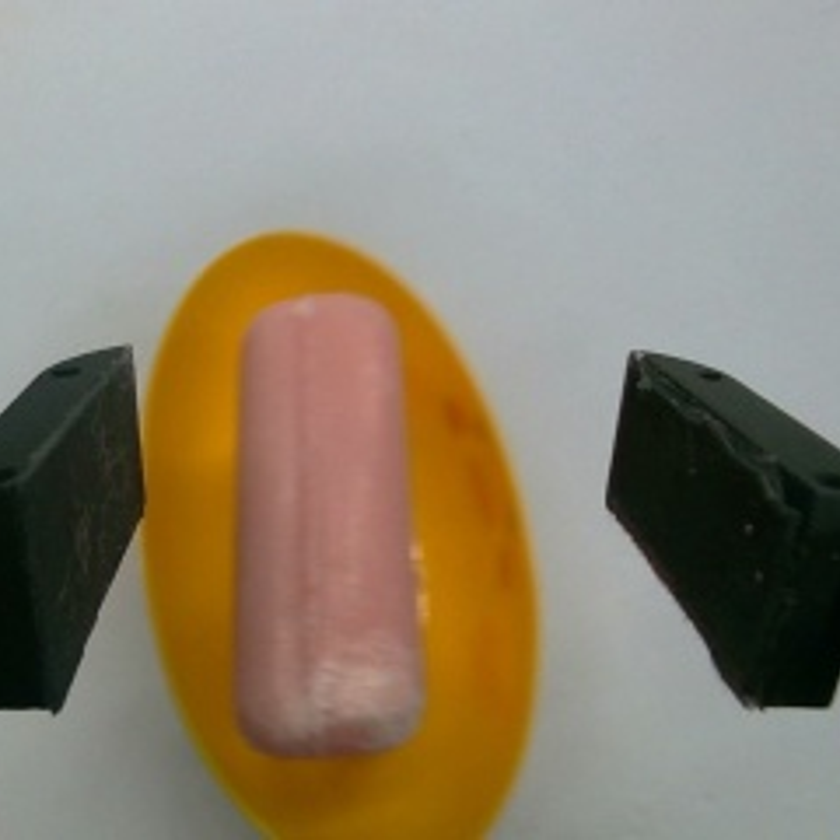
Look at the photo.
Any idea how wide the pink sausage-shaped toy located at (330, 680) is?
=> 0.026 metres
